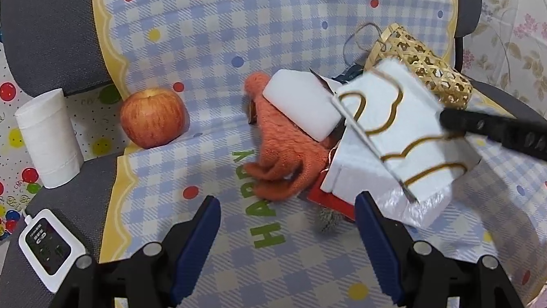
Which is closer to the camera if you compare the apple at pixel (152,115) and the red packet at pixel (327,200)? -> The closer one is the red packet.
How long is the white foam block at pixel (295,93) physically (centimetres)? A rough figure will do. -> 7 cm, roughly.
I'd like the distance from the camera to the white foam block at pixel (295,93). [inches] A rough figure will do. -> The camera is 8 in from the white foam block at pixel (295,93).
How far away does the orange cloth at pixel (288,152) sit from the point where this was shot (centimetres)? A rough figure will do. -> It's about 19 cm away.
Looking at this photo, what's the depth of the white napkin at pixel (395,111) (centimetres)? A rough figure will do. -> Maybe 19 cm.
